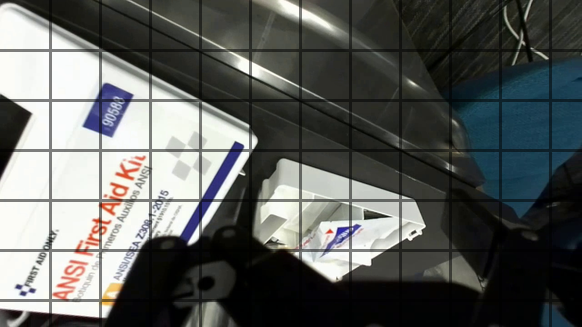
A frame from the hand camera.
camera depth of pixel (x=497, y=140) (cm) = 106.7
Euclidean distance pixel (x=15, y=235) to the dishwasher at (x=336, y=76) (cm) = 33.3
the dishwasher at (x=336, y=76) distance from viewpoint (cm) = 38.7
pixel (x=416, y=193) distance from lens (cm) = 43.1
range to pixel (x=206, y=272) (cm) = 11.0
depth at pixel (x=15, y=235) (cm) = 25.6
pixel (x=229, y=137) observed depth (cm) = 29.4
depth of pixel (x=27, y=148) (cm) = 23.8
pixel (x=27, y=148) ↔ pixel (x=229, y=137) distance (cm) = 14.5
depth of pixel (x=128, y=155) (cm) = 26.4
